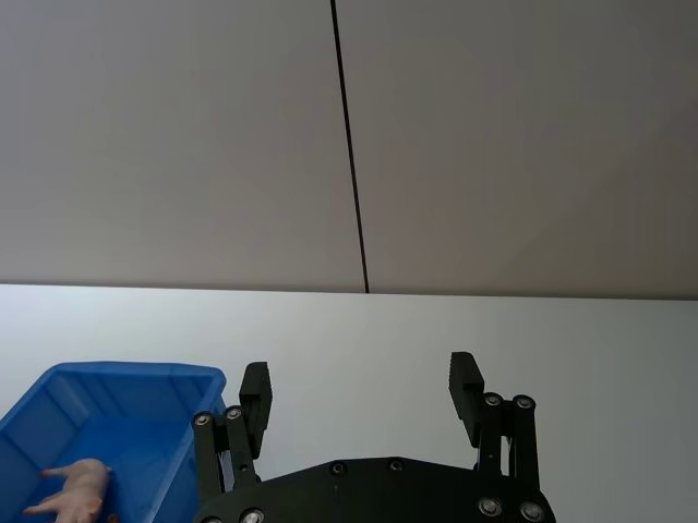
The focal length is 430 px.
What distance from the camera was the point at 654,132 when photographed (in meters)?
0.38

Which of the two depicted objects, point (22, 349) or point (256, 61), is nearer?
point (256, 61)

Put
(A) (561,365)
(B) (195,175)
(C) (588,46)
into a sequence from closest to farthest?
(C) (588,46) < (A) (561,365) < (B) (195,175)

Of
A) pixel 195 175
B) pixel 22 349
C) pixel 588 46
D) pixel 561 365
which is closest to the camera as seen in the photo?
pixel 588 46

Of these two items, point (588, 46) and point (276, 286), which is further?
point (276, 286)

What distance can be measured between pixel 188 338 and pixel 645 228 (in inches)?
20.52

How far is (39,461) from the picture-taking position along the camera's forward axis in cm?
37.8

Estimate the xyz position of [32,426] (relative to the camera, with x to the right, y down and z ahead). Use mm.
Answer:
(-275, 144, 372)

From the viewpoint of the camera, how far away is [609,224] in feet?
1.45

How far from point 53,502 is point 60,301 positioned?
0.39 metres

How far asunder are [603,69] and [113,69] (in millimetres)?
478

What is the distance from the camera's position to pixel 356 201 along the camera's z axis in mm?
486

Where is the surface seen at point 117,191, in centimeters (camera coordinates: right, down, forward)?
(-29.3, -9.1, 54.5)

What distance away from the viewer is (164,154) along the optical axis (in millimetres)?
501

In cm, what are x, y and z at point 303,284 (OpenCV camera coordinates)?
(-5.7, 3.0, 57.2)

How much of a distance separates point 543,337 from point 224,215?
0.39 m

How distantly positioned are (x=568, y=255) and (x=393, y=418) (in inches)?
10.38

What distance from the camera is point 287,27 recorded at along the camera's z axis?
39.8 centimetres

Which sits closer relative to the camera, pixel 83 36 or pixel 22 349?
pixel 83 36

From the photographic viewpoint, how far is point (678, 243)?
43.7cm

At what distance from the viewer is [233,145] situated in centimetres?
47.7

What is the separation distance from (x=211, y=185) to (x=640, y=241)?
0.48 m

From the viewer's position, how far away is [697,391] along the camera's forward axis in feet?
1.22
